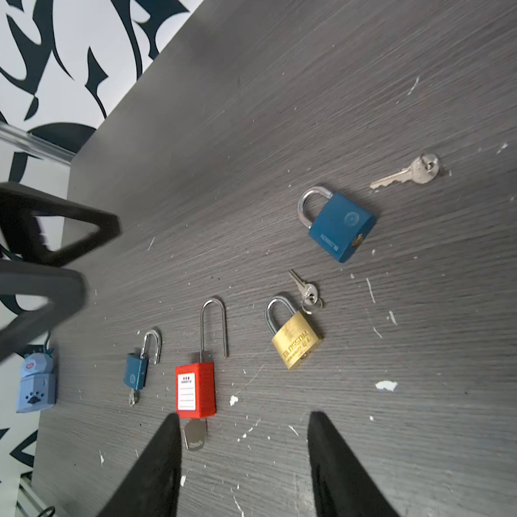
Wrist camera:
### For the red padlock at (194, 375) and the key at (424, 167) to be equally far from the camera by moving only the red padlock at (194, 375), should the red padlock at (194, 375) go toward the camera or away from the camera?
toward the camera

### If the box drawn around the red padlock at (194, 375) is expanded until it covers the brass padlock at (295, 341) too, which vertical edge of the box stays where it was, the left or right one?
left

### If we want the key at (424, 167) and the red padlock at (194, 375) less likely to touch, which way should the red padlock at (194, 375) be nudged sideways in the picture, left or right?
left

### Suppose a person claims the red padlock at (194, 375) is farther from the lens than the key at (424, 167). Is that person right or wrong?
right

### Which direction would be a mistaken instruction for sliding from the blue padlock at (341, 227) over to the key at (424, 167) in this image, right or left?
left

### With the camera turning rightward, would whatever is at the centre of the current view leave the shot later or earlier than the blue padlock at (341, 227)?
earlier

